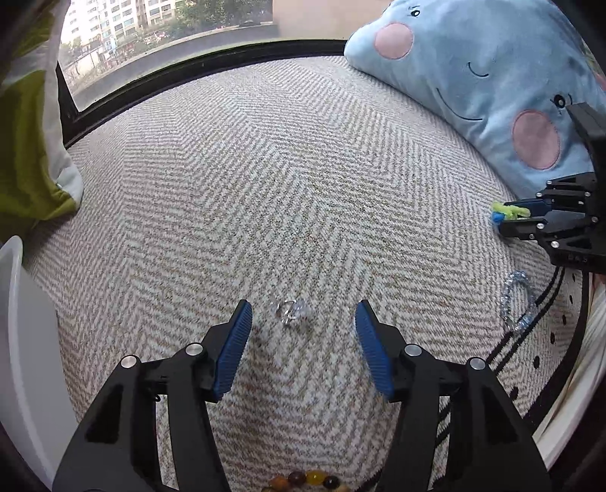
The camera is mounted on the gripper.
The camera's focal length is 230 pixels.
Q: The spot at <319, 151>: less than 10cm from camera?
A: No
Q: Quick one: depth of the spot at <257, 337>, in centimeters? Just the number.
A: 12.7
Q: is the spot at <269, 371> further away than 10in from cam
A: No
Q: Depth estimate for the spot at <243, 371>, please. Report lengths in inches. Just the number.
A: 4.6
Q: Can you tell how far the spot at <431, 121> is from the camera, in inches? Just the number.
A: 10.3
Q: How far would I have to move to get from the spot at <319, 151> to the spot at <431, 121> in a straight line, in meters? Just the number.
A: 0.200
